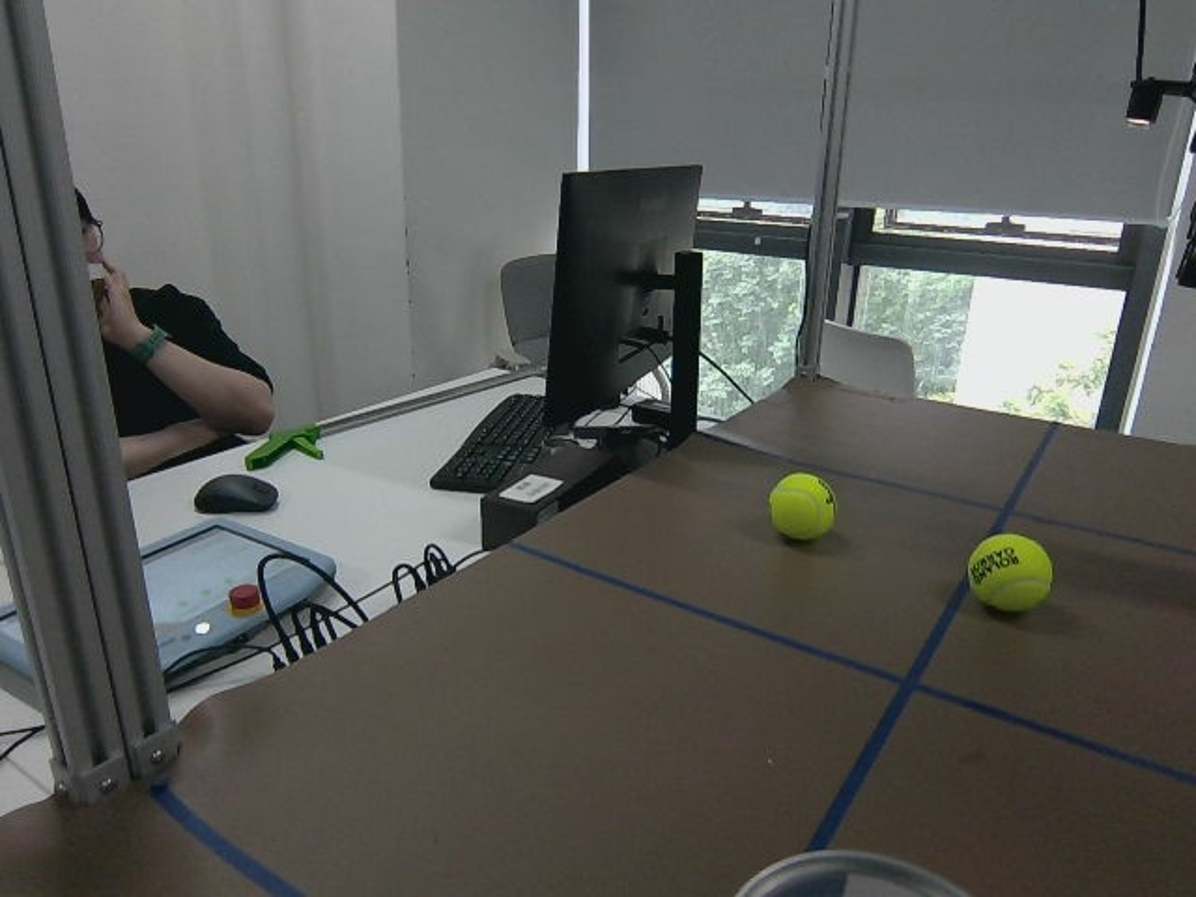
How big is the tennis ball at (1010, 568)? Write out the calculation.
Physical size ≈ 6.5 cm
Edges: (1010, 535), (1010, 610)
Apparent size = 610 − 535 = 75 px
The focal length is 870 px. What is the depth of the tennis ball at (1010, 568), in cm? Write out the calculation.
Distance = focal length × physical size ÷ apparent size = 870 × 6.5 ÷ 75 = 75.4 cm
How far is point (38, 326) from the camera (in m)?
0.44
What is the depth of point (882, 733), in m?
0.61
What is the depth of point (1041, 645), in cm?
72.1
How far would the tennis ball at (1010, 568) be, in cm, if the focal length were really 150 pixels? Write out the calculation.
Distance = focal length × physical size ÷ apparent size = 150 × 6.5 ÷ 75 = 13.0 cm
